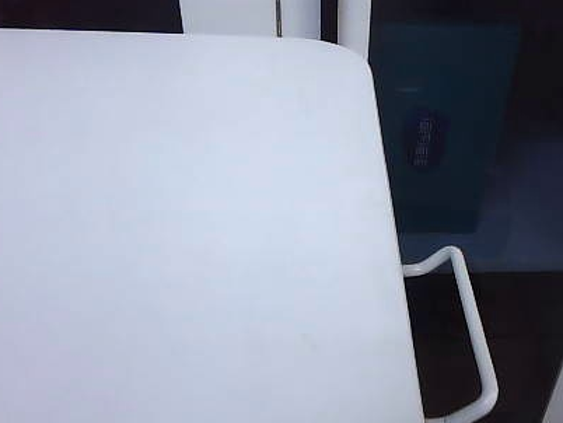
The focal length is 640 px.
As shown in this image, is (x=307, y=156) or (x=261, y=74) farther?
(x=261, y=74)

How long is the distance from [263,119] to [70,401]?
0.594 feet

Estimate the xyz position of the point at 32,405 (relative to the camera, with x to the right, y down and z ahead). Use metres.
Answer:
(-0.076, 0.060, 0.207)

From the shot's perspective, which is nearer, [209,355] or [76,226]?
[209,355]

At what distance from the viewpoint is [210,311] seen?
0.235 m

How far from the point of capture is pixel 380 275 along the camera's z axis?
0.247m

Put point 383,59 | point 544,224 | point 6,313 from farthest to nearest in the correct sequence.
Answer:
1. point 544,224
2. point 383,59
3. point 6,313

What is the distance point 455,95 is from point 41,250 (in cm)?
37.2

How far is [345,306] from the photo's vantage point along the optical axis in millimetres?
235

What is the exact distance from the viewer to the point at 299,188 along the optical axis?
0.294 metres

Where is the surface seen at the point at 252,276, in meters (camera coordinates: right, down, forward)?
(-0.011, 0.025, 0.249)

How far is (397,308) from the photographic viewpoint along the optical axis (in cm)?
23.4

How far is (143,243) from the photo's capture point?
26.6 cm

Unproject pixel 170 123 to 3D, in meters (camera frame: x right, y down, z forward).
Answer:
(-0.058, -0.046, 0.340)

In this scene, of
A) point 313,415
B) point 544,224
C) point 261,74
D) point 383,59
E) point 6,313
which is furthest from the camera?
point 544,224

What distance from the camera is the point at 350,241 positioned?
264mm

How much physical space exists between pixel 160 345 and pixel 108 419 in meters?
0.030

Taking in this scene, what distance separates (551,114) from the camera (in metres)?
0.534

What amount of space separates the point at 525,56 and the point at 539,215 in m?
0.176

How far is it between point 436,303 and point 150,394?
51.9cm

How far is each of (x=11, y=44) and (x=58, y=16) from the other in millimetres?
86

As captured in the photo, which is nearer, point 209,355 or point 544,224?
point 209,355

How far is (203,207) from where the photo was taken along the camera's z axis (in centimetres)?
28.3
